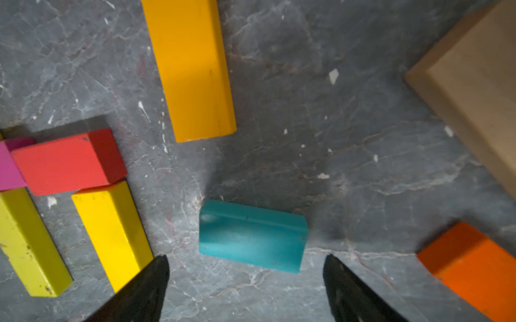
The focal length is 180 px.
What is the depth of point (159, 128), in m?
0.106
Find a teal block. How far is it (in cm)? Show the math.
Position in the image: (250, 235)
Opposite edges: (199, 226), (305, 245)
Size in the image = √((305 - 199)² + (245 - 226)²) = 108 px
Actual size ≈ 6.0 cm
Depth = focal length × actual size / size in the image = 180 × 6.0 / 108 = 10.0 cm
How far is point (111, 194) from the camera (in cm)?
10.8
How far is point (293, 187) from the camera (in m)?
0.105
